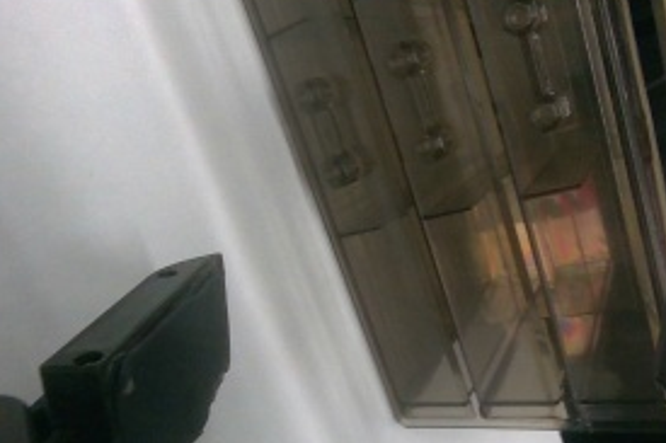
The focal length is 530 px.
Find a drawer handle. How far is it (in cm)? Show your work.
Location: (410, 64)
Opposite edges: (405, 41), (434, 161)
Size in the image = sqrt((434 - 405)^2 + (161 - 41)^2) = 123 px
Real size ≈ 3.6 cm
Distance from the camera = focal length * real size / size in the image = 530 * 3.6 / 123 = 15.5 cm
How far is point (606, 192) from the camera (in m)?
0.147
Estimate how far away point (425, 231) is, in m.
0.176
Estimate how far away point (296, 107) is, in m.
0.178
